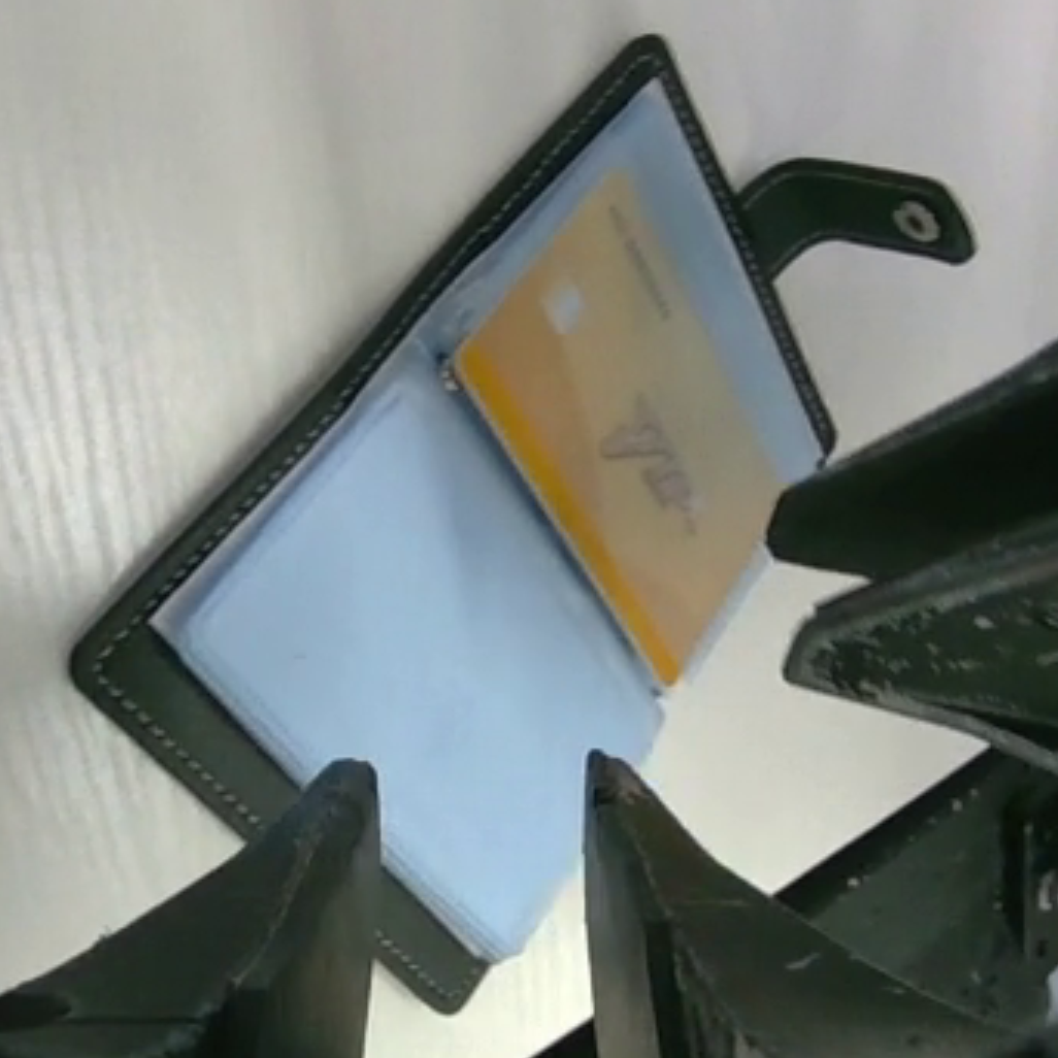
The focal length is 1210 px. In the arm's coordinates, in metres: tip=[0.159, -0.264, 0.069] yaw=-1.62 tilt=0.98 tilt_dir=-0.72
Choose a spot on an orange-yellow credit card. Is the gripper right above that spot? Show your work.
Orange-yellow credit card: pixel (595, 375)
Going straight down, the gripper lands at: (263, 721)
Offset right in the image ~ 0.069 m
Offset up in the image ~ 0.053 m
Image right, in the arm's axes = (cos(yaw), sin(yaw)) = (cos(-1.62), sin(-1.62)) = (-0.049, -0.999)
Image up, in the arm's axes = (-sin(yaw), cos(yaw)) = (0.999, -0.049)
Move = offset right * image right + offset up * image up = 0.069 * (-0.049, -0.999) + 0.053 * (0.999, -0.049) = (0.050, -0.072) m
Goal = tip + move = (0.159, -0.264) + (0.050, -0.072) = (0.209, -0.336) m
Distance to move = sqrt(0.050**2 + (-0.072)**2) = 0.088 m
Lined up (within 0.02 m)? 0.088 >= 0.02, so no
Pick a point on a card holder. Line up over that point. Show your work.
Card holder: pixel (134, 663)
Going straight down, the gripper lands at: (263, 721)
Offset right in the image ~ -0.020 m
Offset up in the image ~ 0.011 m
Image right, in the arm's axes = (cos(yaw), sin(yaw)) = (cos(-1.62), sin(-1.62)) = (-0.049, -0.999)
Image up, in the arm's axes = (-sin(yaw), cos(yaw)) = (0.999, -0.049)
Move = offset right * image right + offset up * image up = -0.020 * (-0.049, -0.999) + 0.011 * (0.999, -0.049) = (0.012, 0.019) m
Goal = tip + move = (0.159, -0.264) + (0.012, 0.019) = (0.171, -0.245) m
Distance to move = sqrt(0.012**2 + 0.019**2) = 0.022 m
Lined up to begin with (within 0.02 m)? 0.022 >= 0.02, so no
